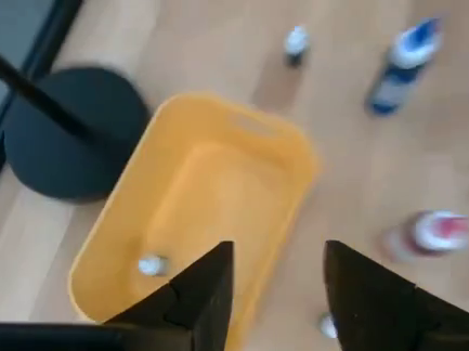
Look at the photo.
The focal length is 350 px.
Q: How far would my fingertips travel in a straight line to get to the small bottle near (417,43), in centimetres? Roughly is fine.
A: It's 26 cm.
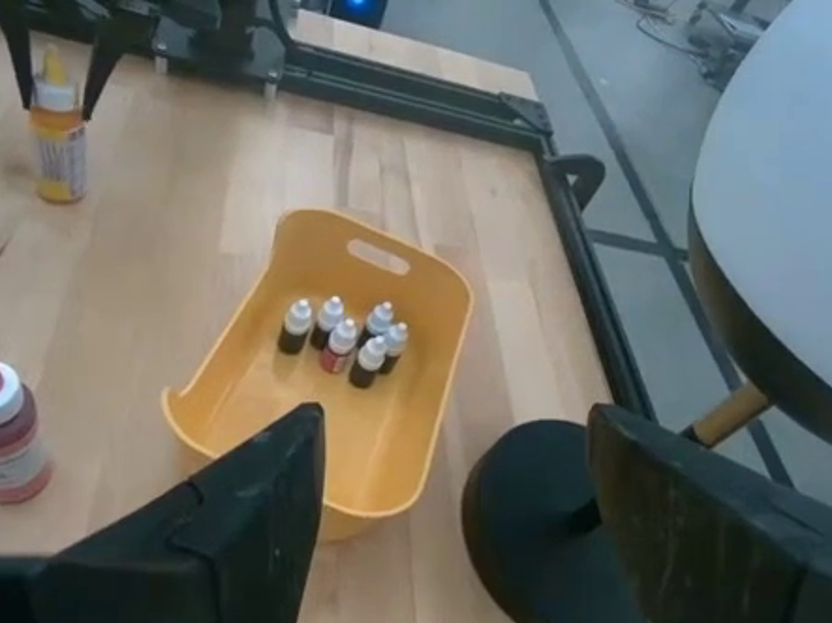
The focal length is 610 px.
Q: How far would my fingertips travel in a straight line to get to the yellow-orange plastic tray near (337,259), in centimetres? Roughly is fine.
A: It's 35 cm.
